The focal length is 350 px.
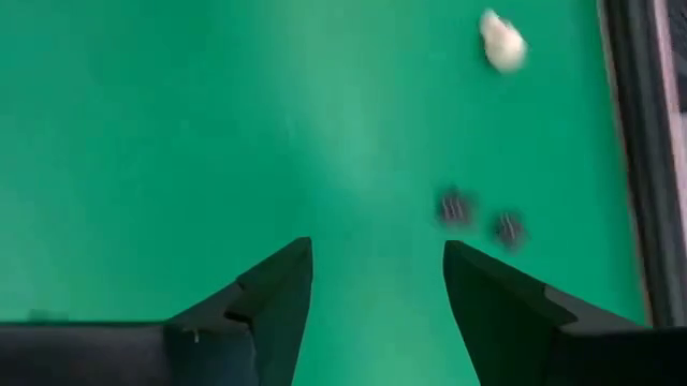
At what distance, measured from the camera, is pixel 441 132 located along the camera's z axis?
231mm

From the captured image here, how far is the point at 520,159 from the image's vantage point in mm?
237

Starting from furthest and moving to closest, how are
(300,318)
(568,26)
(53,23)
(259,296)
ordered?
(568,26)
(53,23)
(300,318)
(259,296)

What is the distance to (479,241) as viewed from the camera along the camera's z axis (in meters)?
0.237

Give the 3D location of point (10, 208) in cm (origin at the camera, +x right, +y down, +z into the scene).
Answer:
(-20.3, 0.8, 20.7)

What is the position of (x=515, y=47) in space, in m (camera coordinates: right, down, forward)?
(0.105, -0.092, 0.217)

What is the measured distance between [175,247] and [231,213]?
1.60 inches

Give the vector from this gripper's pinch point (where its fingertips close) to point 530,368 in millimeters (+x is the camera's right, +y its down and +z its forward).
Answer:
(23, 13, -46)

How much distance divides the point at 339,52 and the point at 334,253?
12.9 cm

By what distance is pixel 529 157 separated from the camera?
238 mm

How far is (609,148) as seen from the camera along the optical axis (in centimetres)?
24.3

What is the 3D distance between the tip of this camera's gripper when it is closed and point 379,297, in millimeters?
134

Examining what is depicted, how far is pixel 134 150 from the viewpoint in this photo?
0.213 metres

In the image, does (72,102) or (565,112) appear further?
(565,112)

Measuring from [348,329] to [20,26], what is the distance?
26.8 cm

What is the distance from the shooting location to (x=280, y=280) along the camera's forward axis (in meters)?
0.076

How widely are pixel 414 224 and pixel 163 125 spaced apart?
17.1cm

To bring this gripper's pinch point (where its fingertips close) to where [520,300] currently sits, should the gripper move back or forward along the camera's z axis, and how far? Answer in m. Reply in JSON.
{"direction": "back", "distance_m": 0.043}

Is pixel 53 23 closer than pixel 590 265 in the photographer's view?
Yes

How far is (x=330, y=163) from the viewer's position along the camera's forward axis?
0.225m

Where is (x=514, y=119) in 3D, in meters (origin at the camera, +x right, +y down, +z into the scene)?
(0.113, -0.051, 0.235)

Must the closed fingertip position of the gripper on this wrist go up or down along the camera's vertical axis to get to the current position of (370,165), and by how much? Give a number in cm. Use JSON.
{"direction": "up", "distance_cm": 3.7}

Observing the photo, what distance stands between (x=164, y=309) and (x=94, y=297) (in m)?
0.043

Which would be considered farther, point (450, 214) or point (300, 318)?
point (450, 214)

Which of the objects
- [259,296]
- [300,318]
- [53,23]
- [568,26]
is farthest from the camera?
[568,26]

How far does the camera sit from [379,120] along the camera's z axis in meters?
0.226
